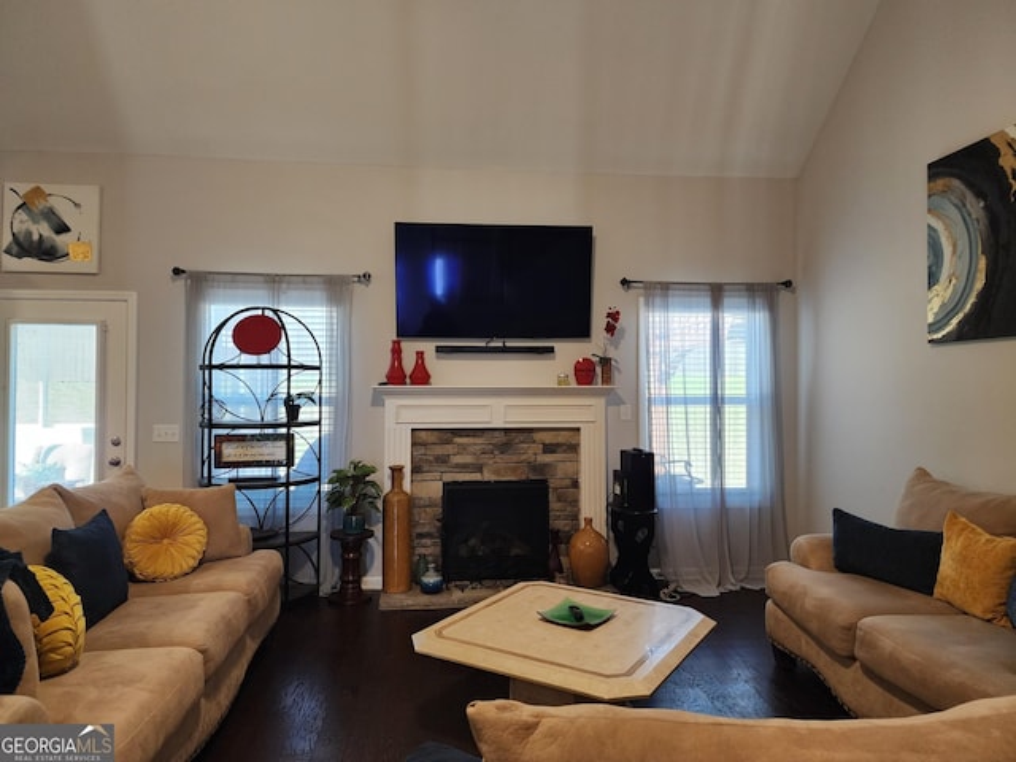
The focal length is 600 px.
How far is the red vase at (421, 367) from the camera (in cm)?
417.6
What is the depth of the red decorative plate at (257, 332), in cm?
389.1
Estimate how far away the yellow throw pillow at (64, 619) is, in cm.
184.3
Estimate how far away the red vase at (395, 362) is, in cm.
415.2
